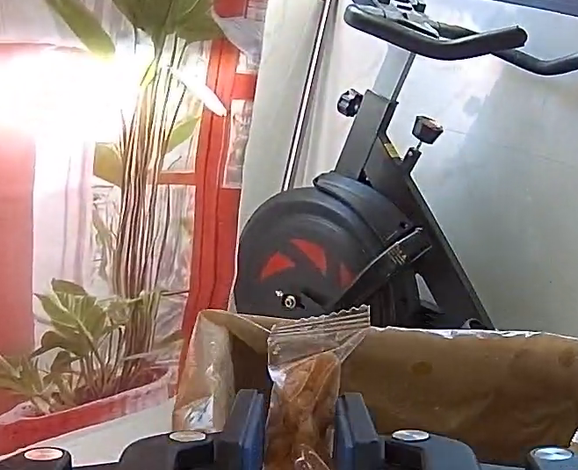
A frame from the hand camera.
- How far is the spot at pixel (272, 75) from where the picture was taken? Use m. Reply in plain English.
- Close to 1.50 m.
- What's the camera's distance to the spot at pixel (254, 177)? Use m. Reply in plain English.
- Estimated at 1.54 m.
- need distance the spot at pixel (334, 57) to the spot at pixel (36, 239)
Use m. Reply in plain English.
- It comes to 0.95 m.
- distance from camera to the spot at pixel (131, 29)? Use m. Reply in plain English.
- 0.84 m, roughly.
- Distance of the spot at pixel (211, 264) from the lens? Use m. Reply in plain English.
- Looks like 1.09 m.
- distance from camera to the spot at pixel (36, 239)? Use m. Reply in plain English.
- It's 0.84 m away.
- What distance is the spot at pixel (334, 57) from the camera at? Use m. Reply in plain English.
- Maybe 1.56 m.
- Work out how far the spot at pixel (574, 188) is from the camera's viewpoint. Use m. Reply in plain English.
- Its depth is about 1.24 m.
